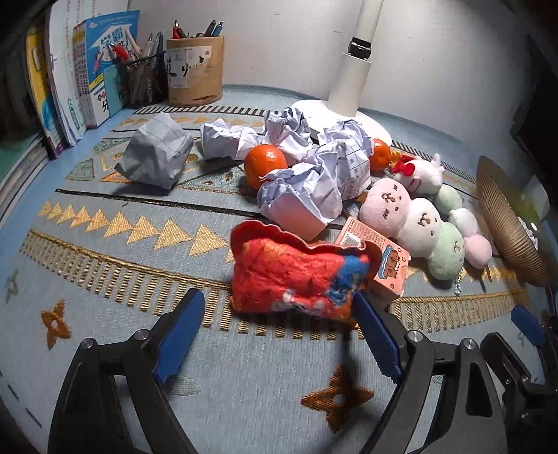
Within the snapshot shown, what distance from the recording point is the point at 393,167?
21.3cm

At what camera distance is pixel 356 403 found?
9.1cm

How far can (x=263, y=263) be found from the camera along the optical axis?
0.351 feet

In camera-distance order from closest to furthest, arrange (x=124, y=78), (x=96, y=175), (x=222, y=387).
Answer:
(x=222, y=387) < (x=96, y=175) < (x=124, y=78)

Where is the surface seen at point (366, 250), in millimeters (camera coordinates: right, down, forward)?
(50, 10, 111)

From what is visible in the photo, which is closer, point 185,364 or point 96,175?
point 185,364

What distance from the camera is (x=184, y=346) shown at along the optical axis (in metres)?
0.083

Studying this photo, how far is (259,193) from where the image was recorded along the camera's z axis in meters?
0.145

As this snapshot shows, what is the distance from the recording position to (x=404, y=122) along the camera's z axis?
0.341 meters

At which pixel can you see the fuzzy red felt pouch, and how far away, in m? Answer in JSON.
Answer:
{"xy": [296, 276], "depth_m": 0.104}

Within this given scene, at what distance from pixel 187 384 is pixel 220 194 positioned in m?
0.144

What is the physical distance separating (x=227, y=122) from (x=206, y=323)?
0.813ft

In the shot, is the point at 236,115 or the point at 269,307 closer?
the point at 269,307

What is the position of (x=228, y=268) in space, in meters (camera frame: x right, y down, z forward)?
(-0.031, 0.023, 0.136)

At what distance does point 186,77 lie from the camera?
0.785ft

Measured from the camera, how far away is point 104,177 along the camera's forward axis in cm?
17.0

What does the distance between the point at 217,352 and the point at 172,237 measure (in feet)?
0.282

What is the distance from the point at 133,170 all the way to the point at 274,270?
0.147 m
